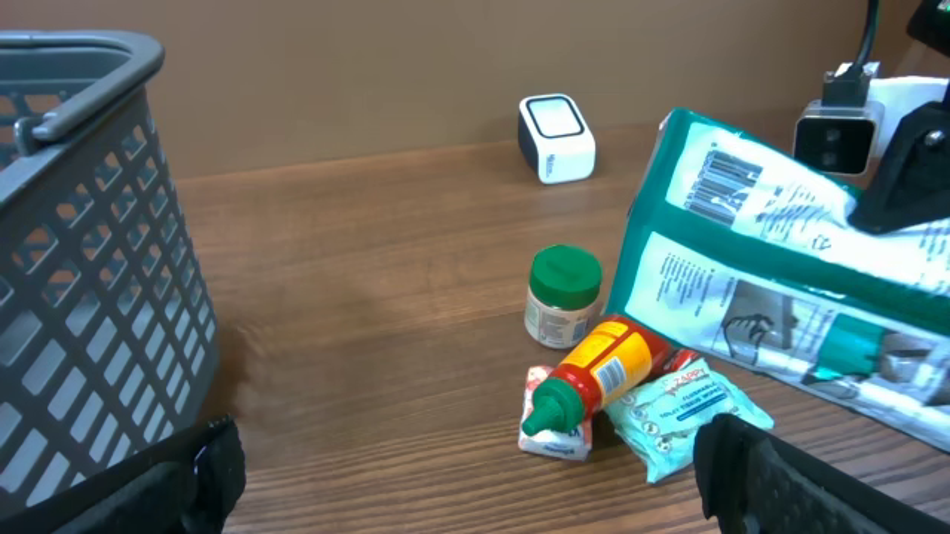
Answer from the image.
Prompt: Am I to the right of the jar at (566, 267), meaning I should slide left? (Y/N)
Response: N

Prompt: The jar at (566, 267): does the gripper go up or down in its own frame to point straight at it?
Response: down

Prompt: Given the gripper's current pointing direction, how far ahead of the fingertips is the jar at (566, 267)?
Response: around 33.2 cm

